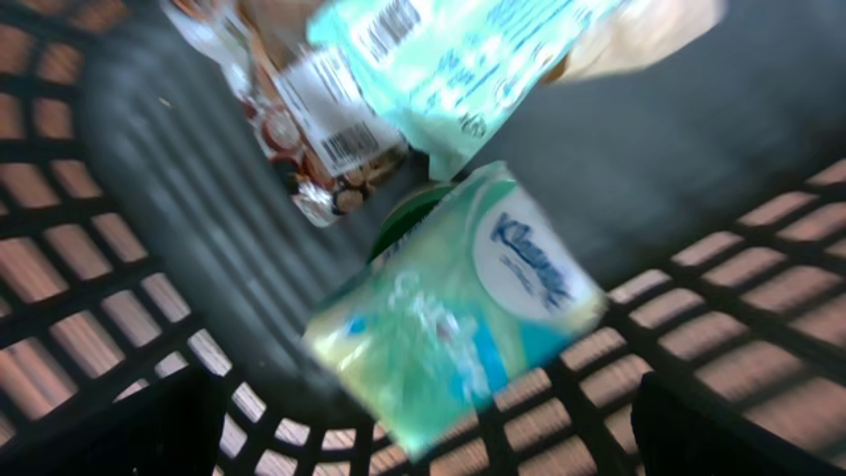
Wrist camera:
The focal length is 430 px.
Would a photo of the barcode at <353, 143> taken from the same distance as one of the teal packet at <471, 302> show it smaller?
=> Yes.
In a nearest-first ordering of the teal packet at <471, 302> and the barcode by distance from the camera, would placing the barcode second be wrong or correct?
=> Correct.
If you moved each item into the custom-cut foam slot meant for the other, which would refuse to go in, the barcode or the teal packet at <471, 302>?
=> The teal packet.
